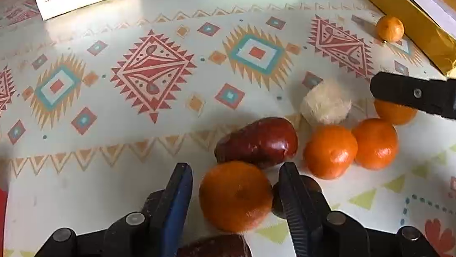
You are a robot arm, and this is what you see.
- Can u tell how long the smooth red date seen at [258, 142] is
In cm, please. Roughly is fine.
- About 5cm
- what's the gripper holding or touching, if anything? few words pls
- Unclear grip; orange fruit between fingers
- What width must the gripper clear to close on the smooth red date seen at [258, 142]? In cm, please. Roughly is fine.
- About 3cm
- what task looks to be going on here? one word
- Picking
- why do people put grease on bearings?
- Grease reduces friction and wear between the moving parts.
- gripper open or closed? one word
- Open
